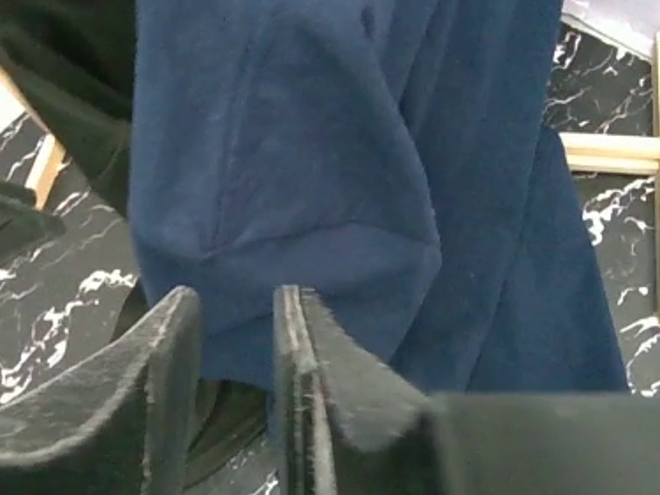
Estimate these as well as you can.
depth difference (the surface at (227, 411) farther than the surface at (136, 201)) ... 32 centimetres
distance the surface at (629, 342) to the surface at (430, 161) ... 22 centimetres
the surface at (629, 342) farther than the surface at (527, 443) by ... 51 centimetres
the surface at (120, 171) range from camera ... 28 centimetres
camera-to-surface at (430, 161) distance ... 46 centimetres
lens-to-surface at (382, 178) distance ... 30 centimetres
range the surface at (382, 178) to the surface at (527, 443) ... 27 centimetres
